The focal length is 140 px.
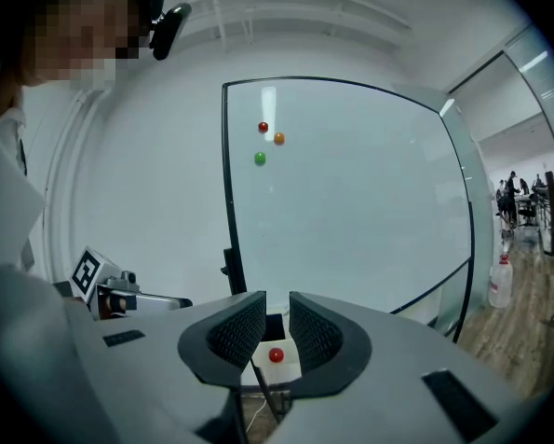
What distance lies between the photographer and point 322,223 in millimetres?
354

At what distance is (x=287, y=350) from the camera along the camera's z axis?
0.759ft

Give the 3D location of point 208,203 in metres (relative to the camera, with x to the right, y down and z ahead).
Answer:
(-0.185, -0.049, 0.356)

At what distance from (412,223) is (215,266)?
62.9 centimetres

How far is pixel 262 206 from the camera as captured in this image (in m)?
0.352

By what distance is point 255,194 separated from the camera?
13.92 inches

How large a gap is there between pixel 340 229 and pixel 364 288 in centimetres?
19.5

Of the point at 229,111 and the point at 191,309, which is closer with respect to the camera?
the point at 191,309

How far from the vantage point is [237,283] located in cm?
33.5

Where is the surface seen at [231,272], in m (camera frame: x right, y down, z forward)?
(-0.115, 0.127, 0.334)

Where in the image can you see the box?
(286, 365)

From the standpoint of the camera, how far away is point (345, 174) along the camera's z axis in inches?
14.24

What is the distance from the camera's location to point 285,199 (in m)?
0.354

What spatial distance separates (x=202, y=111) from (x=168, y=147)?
0.163 metres

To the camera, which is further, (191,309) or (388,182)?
(388,182)

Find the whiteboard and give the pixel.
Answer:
(349, 198)

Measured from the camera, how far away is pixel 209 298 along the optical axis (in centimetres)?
34.7

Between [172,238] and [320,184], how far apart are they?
44.2 cm
